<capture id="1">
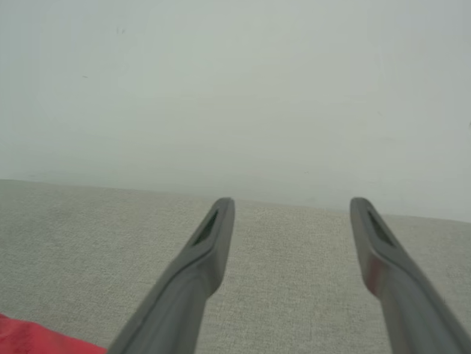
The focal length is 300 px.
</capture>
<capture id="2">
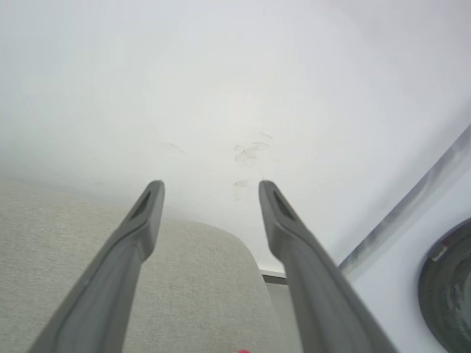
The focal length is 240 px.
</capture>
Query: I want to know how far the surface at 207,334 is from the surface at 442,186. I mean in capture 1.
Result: Roughly 55.9 cm.
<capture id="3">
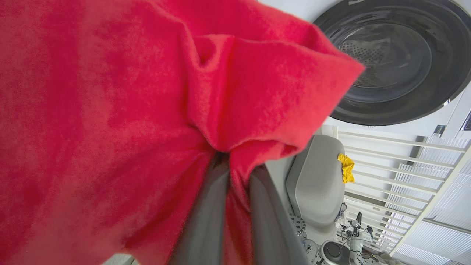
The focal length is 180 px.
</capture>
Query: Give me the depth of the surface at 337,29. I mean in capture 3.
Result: Roughly 49.9 cm.
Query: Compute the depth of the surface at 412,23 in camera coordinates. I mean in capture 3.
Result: Roughly 42.3 cm.
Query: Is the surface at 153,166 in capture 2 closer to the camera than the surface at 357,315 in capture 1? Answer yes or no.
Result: No.
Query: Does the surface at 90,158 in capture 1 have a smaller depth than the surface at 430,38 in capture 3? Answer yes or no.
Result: No.
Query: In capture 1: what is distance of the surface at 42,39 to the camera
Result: Roughly 68.4 cm.
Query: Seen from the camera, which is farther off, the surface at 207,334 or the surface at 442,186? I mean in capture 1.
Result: The surface at 442,186.
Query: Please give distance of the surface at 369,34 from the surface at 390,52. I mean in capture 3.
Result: Roughly 8.5 cm.
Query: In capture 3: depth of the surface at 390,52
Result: Roughly 50.0 cm.
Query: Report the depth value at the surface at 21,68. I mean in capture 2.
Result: Roughly 39.5 cm.
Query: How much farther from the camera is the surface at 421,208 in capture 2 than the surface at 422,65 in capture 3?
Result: 19.6 cm.
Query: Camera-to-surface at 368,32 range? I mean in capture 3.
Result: Roughly 49.1 cm.
